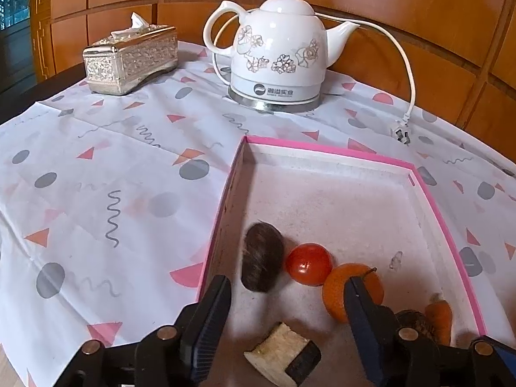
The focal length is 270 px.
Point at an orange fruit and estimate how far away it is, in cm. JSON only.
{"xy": [333, 288], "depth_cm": 14.9}
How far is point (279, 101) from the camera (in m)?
0.365
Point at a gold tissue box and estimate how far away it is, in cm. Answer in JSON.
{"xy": [122, 60], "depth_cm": 33.2}
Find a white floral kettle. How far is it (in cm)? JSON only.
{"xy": [282, 50], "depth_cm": 31.0}
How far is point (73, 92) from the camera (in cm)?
37.6
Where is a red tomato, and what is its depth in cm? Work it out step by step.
Pixel: (309, 263)
Endpoints: (297, 281), (321, 246)
Span in the image = √((321 − 297)² + (281 − 246)²) = 42 px
True span ≈ 2.7 cm
Distance = focal length × true span / span in the image = 270 × 2.7 / 42 = 17.4 cm
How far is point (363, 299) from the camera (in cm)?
9.7
